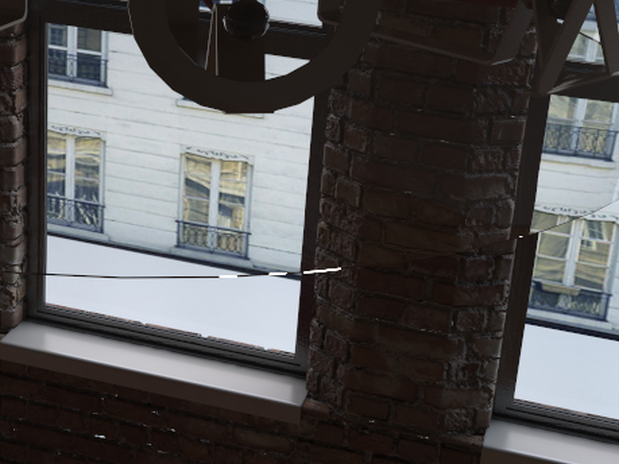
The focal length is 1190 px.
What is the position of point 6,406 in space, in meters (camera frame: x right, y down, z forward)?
(-0.94, 0.54, 3.74)

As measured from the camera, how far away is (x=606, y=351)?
11.0 feet

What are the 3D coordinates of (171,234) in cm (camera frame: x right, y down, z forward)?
(-6, 0, 51)

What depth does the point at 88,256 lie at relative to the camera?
1.69 ft

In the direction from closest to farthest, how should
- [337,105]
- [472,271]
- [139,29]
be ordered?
[139,29], [337,105], [472,271]

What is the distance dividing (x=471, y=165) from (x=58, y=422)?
11.0 feet

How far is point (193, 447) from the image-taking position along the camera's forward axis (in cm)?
362

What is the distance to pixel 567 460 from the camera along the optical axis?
334 cm

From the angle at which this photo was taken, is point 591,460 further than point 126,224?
Yes

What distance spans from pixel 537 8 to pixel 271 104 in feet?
0.42

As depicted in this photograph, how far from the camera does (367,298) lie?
3292 mm

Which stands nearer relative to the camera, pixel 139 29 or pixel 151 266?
pixel 139 29

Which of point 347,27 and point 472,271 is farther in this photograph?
point 472,271

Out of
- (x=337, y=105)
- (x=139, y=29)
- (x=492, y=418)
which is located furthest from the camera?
(x=492, y=418)

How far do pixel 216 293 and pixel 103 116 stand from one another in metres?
3.14

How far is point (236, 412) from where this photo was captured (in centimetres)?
354

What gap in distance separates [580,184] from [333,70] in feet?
0.59

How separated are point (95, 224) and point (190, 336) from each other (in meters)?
3.20

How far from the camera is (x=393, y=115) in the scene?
0.51 metres

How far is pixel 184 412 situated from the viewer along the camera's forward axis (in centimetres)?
359

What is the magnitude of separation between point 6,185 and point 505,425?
10.2 feet

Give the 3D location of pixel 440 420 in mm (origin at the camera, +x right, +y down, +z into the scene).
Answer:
(361, 517, 3395)

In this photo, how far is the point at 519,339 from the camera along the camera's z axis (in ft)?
11.2
